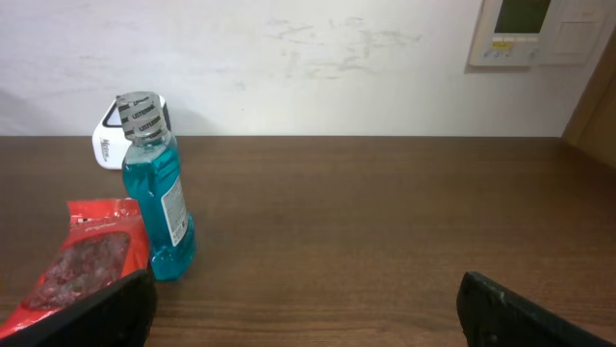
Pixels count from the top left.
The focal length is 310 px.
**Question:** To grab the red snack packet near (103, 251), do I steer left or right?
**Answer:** left

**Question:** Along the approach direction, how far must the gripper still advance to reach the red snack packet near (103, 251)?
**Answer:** 6.3 in

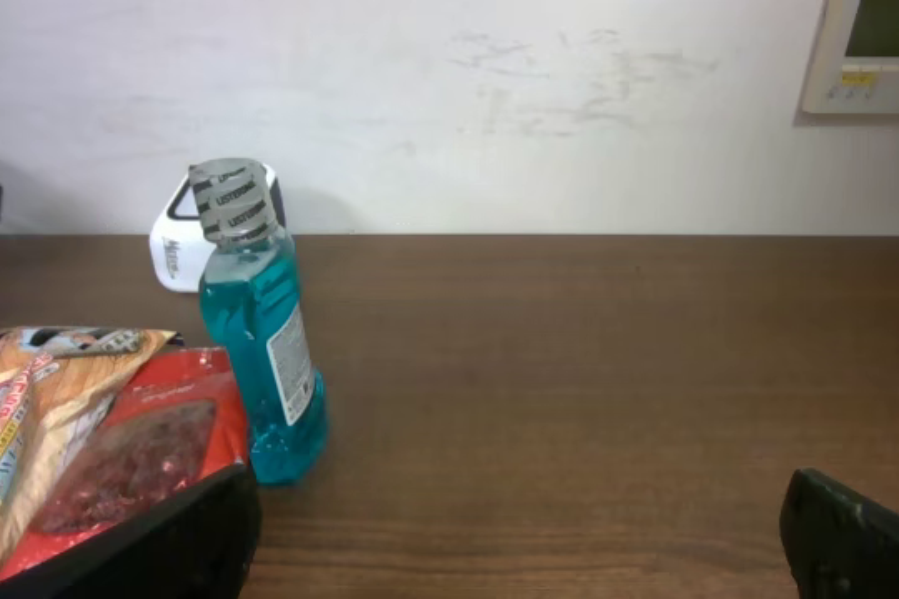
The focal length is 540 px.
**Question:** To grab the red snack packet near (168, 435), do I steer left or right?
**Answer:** left

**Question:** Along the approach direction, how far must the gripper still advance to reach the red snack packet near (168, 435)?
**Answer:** 6.2 in

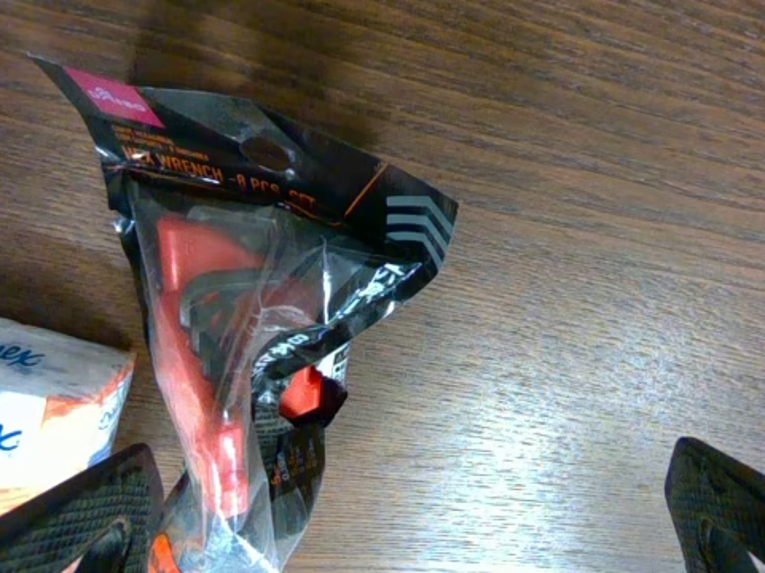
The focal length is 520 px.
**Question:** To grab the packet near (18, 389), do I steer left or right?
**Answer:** left

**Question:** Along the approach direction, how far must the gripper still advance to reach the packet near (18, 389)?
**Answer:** 0.8 in

